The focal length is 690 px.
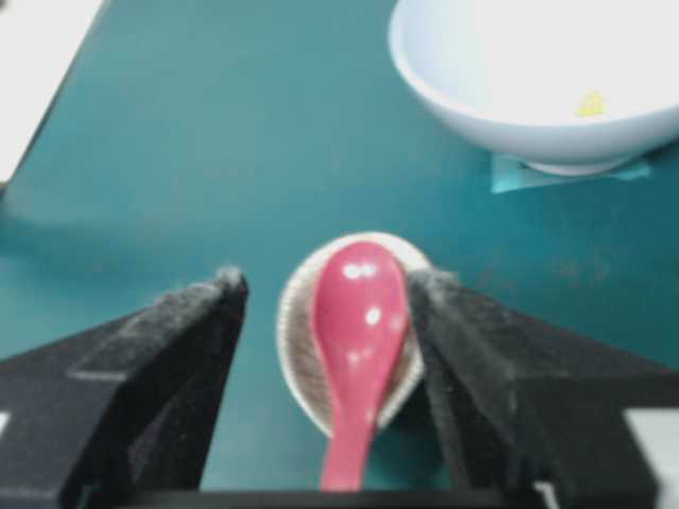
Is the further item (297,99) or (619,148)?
(297,99)

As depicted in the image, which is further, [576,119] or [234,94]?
[234,94]

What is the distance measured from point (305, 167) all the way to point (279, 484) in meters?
0.174

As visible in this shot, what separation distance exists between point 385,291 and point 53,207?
0.787 feet

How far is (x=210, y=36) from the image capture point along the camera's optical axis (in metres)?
0.483

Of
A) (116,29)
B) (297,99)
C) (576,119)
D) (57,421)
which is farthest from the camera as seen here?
(116,29)

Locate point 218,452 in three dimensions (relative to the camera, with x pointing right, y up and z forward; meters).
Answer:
(-0.047, -0.075, 0.276)

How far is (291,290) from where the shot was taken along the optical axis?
27.9cm

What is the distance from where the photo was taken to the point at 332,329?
0.894 ft

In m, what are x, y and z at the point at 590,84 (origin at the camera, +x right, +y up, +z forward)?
(0.121, 0.086, 0.327)

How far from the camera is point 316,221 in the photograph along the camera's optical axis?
342 mm

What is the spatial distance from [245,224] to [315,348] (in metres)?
0.102

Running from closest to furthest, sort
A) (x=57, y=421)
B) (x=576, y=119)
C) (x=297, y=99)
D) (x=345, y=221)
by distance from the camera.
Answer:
(x=57, y=421), (x=576, y=119), (x=345, y=221), (x=297, y=99)

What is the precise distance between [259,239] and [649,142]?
0.599 feet

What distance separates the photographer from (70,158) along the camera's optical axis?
0.439 m

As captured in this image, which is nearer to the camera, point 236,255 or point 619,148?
point 619,148

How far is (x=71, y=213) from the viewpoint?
402 millimetres

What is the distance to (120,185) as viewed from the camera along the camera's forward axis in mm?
407

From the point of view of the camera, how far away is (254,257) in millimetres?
338

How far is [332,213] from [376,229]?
2.7 centimetres

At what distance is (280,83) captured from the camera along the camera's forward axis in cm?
42.5

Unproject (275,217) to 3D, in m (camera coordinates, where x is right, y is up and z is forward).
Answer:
(-0.031, 0.024, 0.351)
